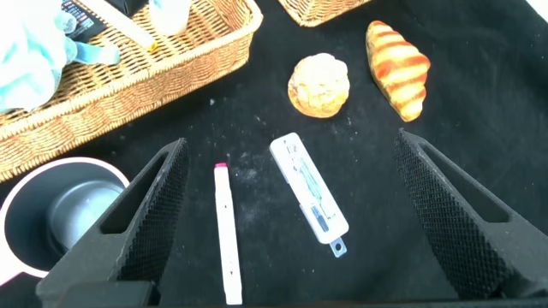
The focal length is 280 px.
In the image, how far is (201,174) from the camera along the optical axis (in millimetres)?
292

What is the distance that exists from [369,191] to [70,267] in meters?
0.320

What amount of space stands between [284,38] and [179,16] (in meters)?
0.145

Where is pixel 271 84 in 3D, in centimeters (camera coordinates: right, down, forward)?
(0.3, -8.7, 35.2)

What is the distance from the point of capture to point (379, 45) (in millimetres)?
386

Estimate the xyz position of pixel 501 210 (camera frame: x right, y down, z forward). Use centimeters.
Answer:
(6.5, 1.6, 7.7)

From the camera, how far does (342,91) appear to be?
12.81 inches

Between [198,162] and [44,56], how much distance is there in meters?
0.157

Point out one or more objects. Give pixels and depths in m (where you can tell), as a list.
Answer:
- white marker (226,231): 0.267 m
- clear compass case (309,196)

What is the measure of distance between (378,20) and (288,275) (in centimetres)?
41.0

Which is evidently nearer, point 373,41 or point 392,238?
point 392,238

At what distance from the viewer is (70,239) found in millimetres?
242

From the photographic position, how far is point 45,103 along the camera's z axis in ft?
0.856

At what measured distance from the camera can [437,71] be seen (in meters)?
0.440

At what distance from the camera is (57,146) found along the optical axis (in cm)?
25.0

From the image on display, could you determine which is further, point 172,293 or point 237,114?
point 237,114

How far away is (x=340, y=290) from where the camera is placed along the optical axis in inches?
11.34
